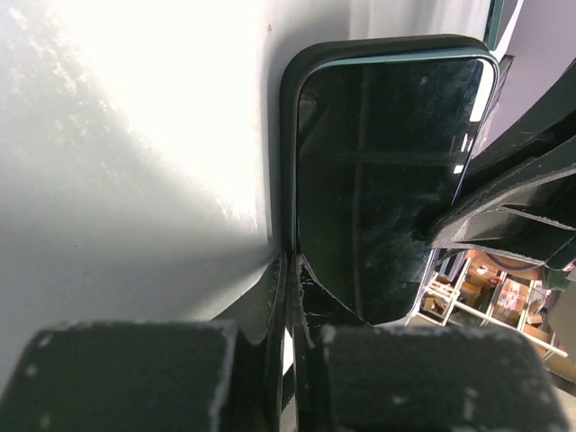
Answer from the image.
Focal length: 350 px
Looking through the camera, the point at column 225, row 281 is about 12.8 centimeters away.
Looking through the camera, the point at column 506, row 167 is about 16.0 centimeters away.
Looking through the camera, the point at column 470, row 308 is about 397.0 centimeters away.
